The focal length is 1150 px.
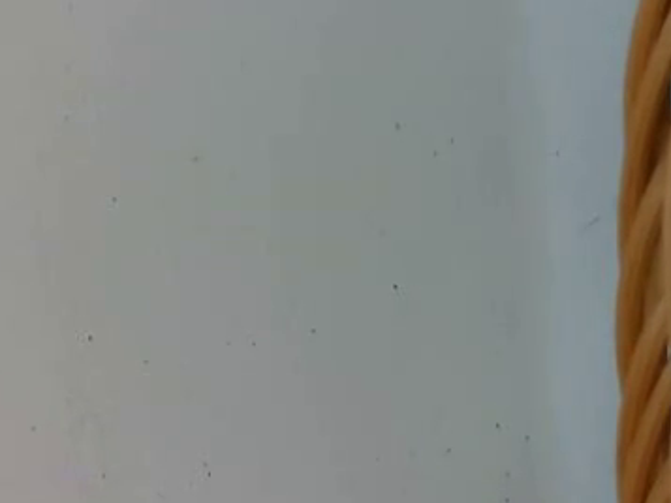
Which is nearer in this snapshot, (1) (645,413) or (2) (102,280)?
(1) (645,413)

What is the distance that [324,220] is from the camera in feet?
0.916

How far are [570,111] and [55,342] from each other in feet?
0.524

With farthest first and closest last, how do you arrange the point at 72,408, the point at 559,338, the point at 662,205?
the point at 559,338 → the point at 72,408 → the point at 662,205

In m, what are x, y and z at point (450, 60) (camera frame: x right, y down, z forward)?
(0.030, -0.050, 0.304)

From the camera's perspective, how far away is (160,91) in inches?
10.20

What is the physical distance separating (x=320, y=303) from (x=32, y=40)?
0.289 feet

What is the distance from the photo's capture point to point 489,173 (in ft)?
1.012

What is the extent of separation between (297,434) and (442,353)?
0.047 meters

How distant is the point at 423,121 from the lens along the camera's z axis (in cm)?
29.8

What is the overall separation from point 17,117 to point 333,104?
0.077m

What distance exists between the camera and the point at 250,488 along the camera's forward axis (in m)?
0.264

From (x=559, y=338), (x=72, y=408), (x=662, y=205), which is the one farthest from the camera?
(x=559, y=338)

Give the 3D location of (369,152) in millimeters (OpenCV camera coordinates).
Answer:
(8, -25, 288)

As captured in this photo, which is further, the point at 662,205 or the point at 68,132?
the point at 68,132

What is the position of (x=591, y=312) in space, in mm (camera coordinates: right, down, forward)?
(72, 17, 323)

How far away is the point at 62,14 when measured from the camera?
249 millimetres

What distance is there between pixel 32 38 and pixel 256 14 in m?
0.054

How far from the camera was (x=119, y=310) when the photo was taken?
9.88 inches

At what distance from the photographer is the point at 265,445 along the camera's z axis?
0.874 feet

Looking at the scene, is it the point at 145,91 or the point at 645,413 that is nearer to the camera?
the point at 645,413

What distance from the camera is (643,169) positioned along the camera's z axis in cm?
13.5

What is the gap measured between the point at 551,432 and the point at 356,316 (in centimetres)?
7.0
